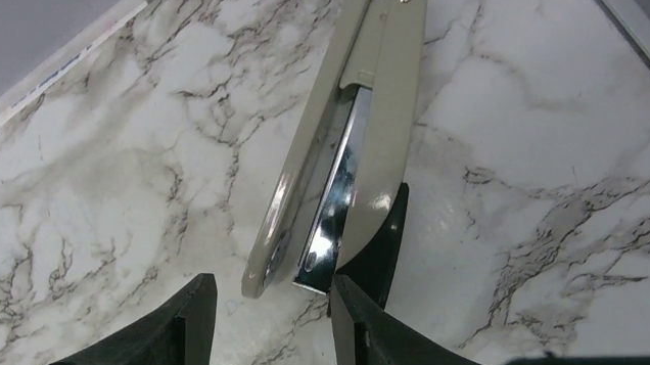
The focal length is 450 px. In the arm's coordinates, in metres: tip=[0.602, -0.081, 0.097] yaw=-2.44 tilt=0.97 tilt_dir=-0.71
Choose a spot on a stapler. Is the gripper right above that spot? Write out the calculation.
Stapler: at (334, 217)
Spot straight below the gripper: (306, 277)
Gap right in the image ≈ 0.014 m
Gap up in the image ≈ 0.027 m
Image right, in the arm's axes = (cos(yaw), sin(yaw)) = (cos(-2.44), sin(-2.44)) = (-0.764, -0.645)
Image up, in the arm's axes = (-sin(yaw), cos(yaw)) = (0.645, -0.764)
Move = gap right × image right + gap up × image up = 0.014 × (-0.764, -0.645) + 0.027 × (0.645, -0.764) = (0.007, -0.030) m
New position = tip + move = (0.602, -0.081) + (0.007, -0.030) = (0.609, -0.111) m
Length of the move = √(0.007² + (-0.030)²) = 0.031 m
Lined up (within 0.02 m)? 0.031 ≥ 0.02, so no
